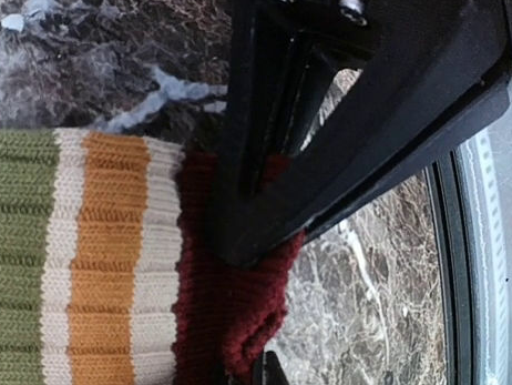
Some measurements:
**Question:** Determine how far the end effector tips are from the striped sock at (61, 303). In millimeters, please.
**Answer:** 52 mm

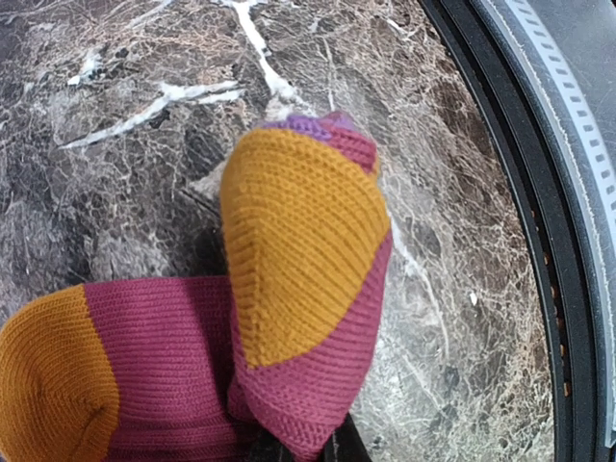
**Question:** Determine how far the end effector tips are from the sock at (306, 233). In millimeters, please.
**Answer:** 65 mm

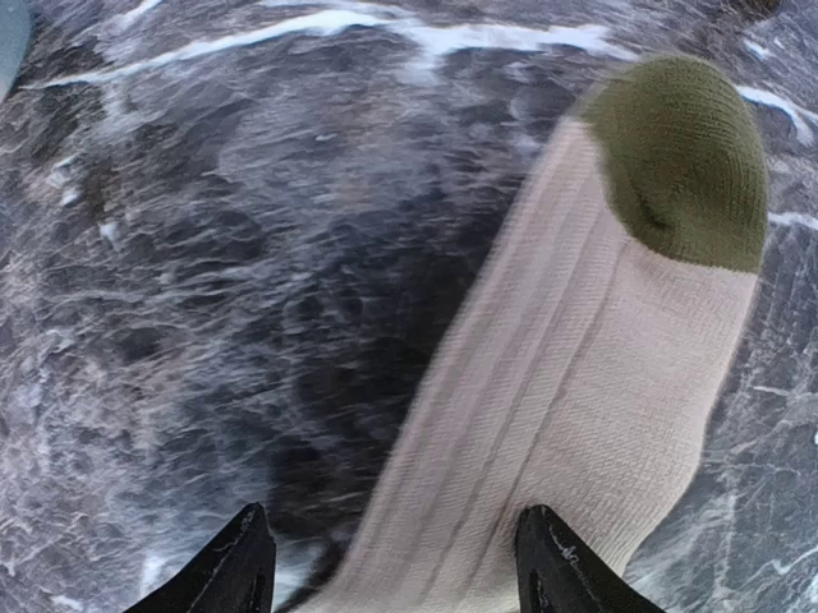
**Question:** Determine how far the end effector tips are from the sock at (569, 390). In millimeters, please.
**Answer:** 51 mm

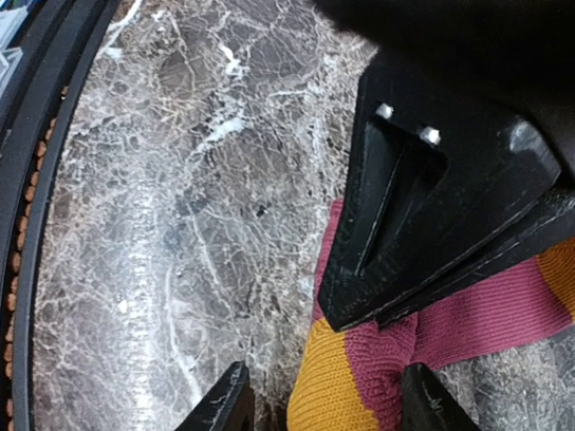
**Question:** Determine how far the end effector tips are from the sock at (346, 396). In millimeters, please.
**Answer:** 8 mm

